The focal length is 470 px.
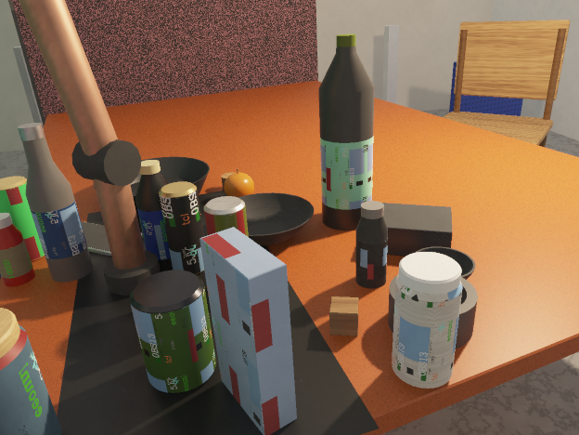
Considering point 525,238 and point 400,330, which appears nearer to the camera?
point 400,330

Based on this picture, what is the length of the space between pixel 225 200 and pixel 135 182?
537 millimetres

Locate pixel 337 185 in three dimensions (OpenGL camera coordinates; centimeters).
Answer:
(7.9, 5.3, -77.4)

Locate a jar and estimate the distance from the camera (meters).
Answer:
[426, 319], 0.436 meters

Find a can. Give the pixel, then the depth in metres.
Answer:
(173, 330), 0.452 metres

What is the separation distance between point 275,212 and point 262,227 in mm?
46

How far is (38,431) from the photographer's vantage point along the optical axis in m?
0.401

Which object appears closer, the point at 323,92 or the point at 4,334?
the point at 4,334

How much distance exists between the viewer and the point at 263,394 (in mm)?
414

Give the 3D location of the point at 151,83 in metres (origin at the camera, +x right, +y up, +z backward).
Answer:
(-0.579, 0.563, -1.963)

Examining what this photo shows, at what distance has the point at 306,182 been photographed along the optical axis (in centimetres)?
102.3

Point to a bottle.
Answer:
[345,137]

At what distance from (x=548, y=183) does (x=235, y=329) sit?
0.793 meters

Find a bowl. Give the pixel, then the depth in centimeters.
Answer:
(276, 217), 85.0 centimeters

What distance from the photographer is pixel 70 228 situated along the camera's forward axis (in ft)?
2.226

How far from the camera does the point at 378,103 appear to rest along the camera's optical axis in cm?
170.3

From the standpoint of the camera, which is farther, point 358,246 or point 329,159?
point 329,159

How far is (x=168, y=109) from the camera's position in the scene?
1824 millimetres

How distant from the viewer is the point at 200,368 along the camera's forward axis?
0.486 metres

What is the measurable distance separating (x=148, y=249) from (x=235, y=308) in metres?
0.358

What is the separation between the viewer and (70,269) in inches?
27.41
